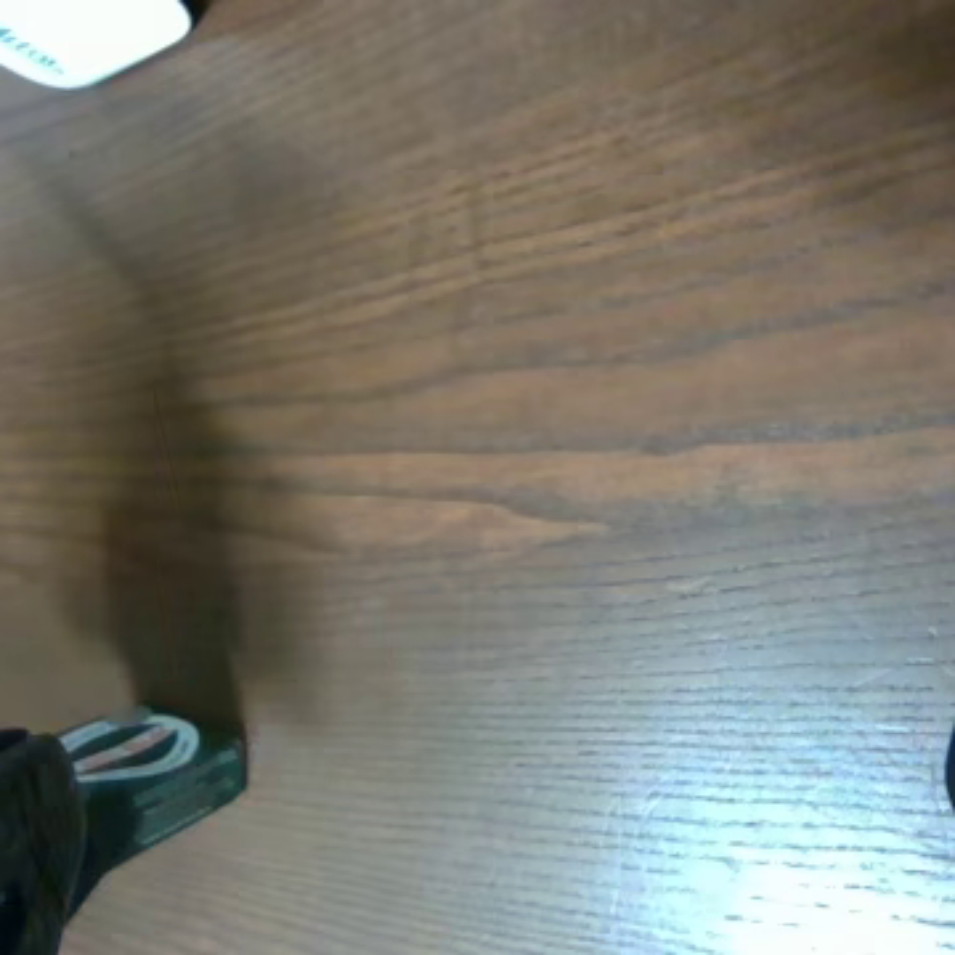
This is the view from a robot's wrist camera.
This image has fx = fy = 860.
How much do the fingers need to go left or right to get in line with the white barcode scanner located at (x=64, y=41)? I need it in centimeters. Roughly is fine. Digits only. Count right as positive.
-16
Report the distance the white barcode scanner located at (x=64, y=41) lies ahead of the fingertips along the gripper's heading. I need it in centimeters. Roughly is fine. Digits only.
29
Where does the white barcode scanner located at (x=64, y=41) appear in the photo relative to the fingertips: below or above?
above
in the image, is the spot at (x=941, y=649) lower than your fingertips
no
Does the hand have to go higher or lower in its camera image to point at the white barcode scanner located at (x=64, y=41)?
up
